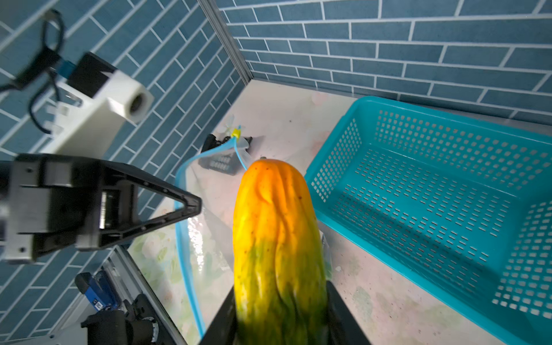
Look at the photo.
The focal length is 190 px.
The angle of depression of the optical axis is 53 degrees.
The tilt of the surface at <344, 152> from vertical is 13 degrees.
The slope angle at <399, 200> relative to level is 1 degree.
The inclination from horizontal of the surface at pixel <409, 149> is 79 degrees.
